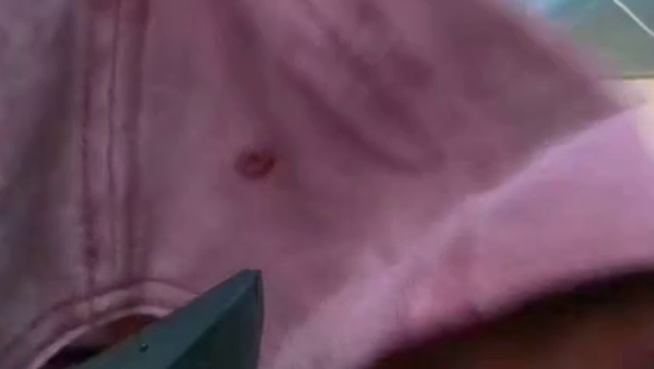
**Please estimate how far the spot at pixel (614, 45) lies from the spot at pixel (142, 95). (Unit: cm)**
22 cm

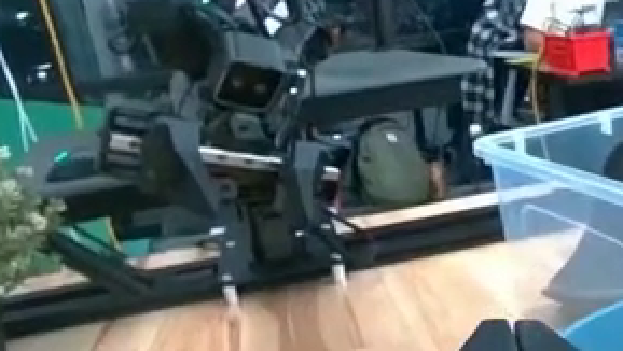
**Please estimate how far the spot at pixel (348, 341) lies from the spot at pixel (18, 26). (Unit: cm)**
325 cm

